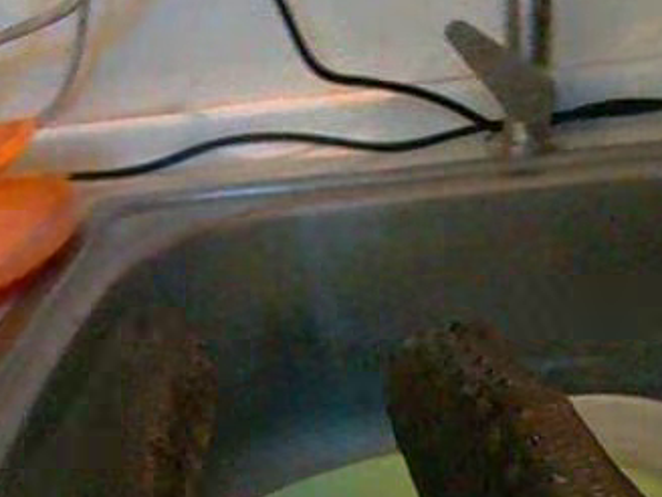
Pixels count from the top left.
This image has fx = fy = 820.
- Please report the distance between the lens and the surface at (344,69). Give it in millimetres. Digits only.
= 540
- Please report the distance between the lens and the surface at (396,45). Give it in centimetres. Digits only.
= 53.5
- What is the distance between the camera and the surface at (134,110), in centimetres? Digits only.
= 54.5
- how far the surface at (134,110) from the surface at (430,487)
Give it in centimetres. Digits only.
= 49.2
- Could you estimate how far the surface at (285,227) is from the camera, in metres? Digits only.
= 0.465
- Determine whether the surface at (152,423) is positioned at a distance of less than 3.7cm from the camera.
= no
